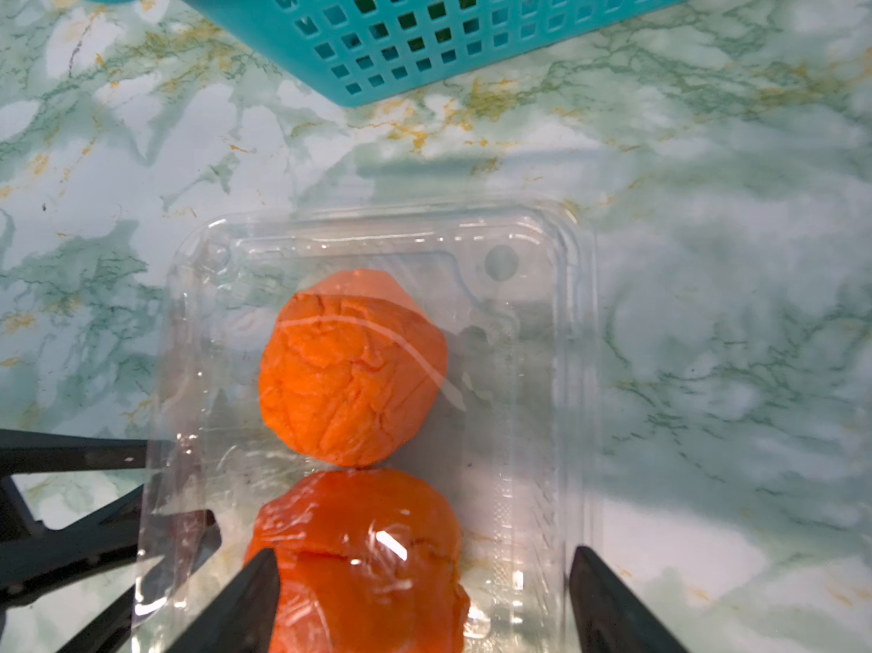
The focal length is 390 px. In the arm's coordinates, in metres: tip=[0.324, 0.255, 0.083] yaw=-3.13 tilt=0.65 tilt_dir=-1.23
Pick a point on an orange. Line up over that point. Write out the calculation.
Orange: at (354, 359)
Where the gripper would land: (439, 526)
Gap right in the picture ≈ -0.024 m
Gap up in the picture ≈ 0.051 m
Picture right, in the arm's axes = (cos(yaw), sin(yaw)) = (cos(-3.13), sin(-3.13)) = (-1.000, -0.012)
Picture up, in the arm's axes = (-sin(yaw), cos(yaw)) = (0.012, -1.000)
Move = gap right × picture right + gap up × picture up = -0.024 × (-1.000, -0.012) + 0.051 × (0.012, -1.000) = (0.025, -0.051) m
Goal = tip + move = (0.324, 0.255) + (0.025, -0.051) = (0.349, 0.204) m
Length of the move = √(0.025² + (-0.051)²) = 0.057 m
Already lined up (within 0.02 m)? 0.057 ≥ 0.02, so no
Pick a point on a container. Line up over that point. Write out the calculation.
Container: at (495, 266)
Where the gripper would land: (439, 526)
Gap right in the picture ≈ 0.019 m
Gap up in the picture ≈ 0.094 m
Picture right, in the arm's axes = (cos(yaw), sin(yaw)) = (cos(-3.13), sin(-3.13)) = (-1.000, -0.012)
Picture up, in the arm's axes = (-sin(yaw), cos(yaw)) = (0.012, -1.000)
Move = gap right × picture right + gap up × picture up = 0.019 × (-1.000, -0.012) + 0.094 × (0.012, -1.000) = (-0.018, -0.094) m
Goal = tip + move = (0.324, 0.255) + (-0.018, -0.094) = (0.306, 0.161) m
Length of the move = √((-0.018)² + (-0.094)²) = 0.096 m
Already lined up (within 0.02 m)? 0.096 ≥ 0.02, so no
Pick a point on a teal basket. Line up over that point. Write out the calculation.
Teal basket: at (365, 50)
Where the gripper would land: (439, 526)
Gap right in the picture ≈ -0.028 m
Gap up in the picture ≈ 0.164 m
Picture right, in the arm's axes = (cos(yaw), sin(yaw)) = (cos(-3.13), sin(-3.13)) = (-1.000, -0.012)
Picture up, in the arm's axes = (-sin(yaw), cos(yaw)) = (0.012, -1.000)
Move = gap right × picture right + gap up × picture up = -0.028 × (-1.000, -0.012) + 0.164 × (0.012, -1.000) = (0.030, -0.164) m
Goal = tip + move = (0.324, 0.255) + (0.030, -0.164) = (0.354, 0.091) m
Length of the move = √(0.030² + (-0.164)²) = 0.167 m
Already lined up (within 0.02 m)? 0.167 ≥ 0.02, so no
